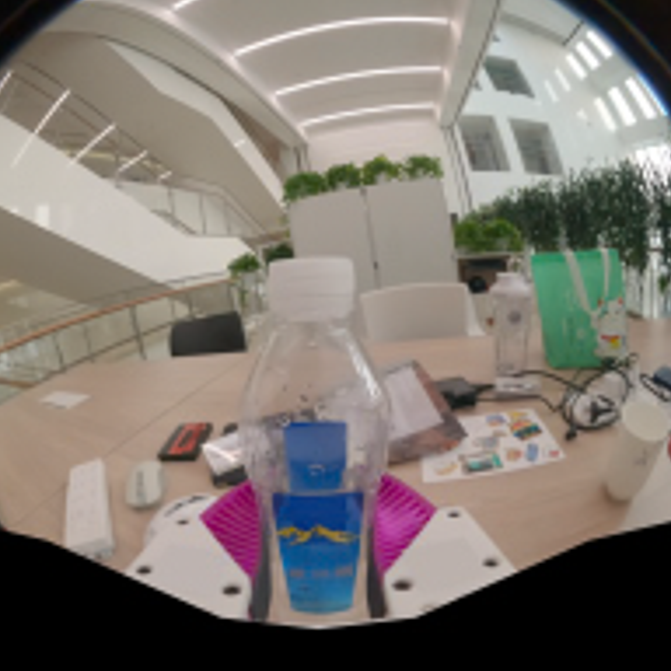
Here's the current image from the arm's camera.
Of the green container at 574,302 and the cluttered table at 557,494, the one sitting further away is the green container.
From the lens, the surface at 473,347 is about 80 centimeters away.
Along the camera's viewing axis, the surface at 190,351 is 148 centimeters out.
